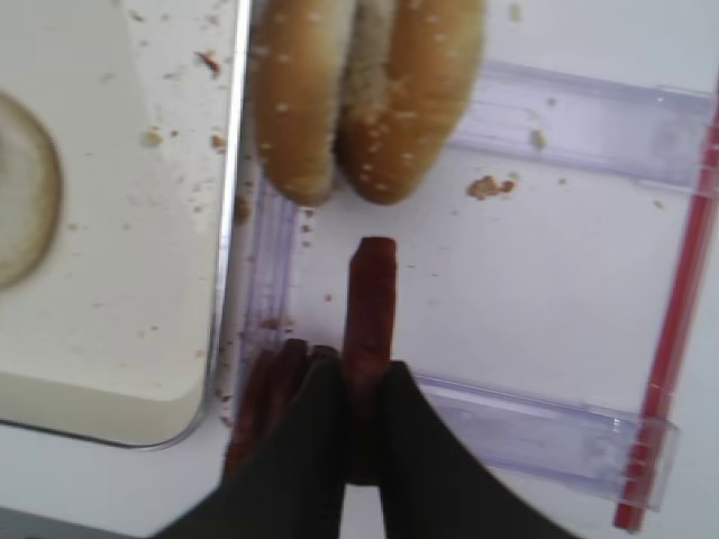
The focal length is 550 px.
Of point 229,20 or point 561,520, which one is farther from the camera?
point 561,520

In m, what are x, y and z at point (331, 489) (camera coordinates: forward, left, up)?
(0.071, 0.004, -0.031)

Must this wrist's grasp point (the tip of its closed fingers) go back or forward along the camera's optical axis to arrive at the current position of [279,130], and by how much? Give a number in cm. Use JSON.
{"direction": "forward", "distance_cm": 1.9}

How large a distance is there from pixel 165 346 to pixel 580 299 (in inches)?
6.93

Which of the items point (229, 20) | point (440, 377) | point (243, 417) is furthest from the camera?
point (440, 377)

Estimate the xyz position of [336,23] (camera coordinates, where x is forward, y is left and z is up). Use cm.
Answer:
(12.6, 0.6, 5.3)

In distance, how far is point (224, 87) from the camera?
218 millimetres

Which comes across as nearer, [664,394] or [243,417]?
[243,417]

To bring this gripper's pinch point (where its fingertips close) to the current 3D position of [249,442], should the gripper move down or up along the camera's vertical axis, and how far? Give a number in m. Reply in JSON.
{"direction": "down", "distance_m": 0.029}

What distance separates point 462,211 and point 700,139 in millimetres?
96

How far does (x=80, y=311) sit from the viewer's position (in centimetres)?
23.6

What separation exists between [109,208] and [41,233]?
0.089ft

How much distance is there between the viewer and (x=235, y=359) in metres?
0.238

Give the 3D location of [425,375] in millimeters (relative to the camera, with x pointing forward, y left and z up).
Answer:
(235, -27, -53)

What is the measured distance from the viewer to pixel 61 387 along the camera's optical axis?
240 millimetres

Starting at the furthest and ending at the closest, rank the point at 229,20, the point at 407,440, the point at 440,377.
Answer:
the point at 440,377 > the point at 229,20 > the point at 407,440

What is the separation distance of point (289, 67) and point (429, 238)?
0.114 meters

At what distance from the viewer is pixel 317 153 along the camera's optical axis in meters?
0.144

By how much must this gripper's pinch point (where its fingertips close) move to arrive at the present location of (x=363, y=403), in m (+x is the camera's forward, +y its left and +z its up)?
(-0.019, 0.000, 0.005)

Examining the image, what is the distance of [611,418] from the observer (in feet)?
0.767

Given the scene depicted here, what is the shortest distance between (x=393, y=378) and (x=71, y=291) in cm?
18.3

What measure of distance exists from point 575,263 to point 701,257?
50 mm

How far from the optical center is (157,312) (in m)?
0.234

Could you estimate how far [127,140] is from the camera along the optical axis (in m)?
0.223

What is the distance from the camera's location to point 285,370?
0.621 ft

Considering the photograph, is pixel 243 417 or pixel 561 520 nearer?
pixel 243 417

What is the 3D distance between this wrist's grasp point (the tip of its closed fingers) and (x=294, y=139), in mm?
67
